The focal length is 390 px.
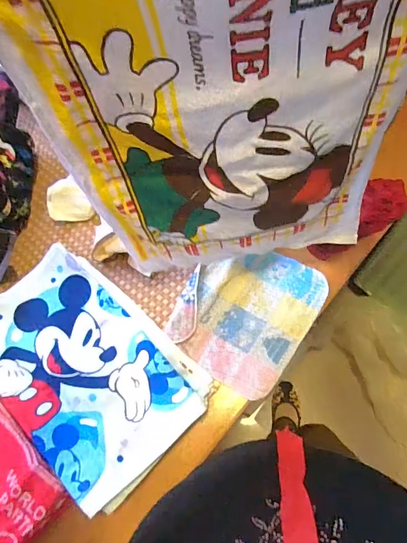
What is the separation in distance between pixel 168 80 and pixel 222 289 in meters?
0.380

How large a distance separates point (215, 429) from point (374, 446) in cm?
81.1

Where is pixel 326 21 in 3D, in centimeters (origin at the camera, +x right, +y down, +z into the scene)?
(9.2, -18.7, 28.8)

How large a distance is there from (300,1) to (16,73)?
0.697 feet

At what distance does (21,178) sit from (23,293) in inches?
9.52

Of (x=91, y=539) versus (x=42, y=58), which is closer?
(x=42, y=58)

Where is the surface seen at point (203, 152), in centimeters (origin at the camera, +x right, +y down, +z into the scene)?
(0.1, -12.0, 39.3)

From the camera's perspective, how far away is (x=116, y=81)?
0.324 m

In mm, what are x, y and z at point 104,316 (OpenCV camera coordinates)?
(-150, 68, 603)

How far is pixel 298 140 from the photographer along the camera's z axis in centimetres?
38.0

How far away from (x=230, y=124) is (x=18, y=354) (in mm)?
457

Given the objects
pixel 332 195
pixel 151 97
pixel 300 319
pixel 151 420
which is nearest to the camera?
pixel 151 97

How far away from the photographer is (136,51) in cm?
30.6

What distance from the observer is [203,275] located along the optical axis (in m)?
0.644

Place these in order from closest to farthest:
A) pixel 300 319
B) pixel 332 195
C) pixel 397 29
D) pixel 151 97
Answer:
pixel 397 29
pixel 151 97
pixel 332 195
pixel 300 319

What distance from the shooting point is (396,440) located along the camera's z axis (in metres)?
1.137

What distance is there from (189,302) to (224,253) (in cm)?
9.9

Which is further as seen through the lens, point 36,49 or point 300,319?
point 300,319

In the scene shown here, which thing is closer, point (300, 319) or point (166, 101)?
point (166, 101)

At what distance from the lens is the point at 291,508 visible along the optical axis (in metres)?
0.252

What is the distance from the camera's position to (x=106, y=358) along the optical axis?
0.577 meters

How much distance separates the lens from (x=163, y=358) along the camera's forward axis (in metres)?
0.571

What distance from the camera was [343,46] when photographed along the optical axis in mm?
302
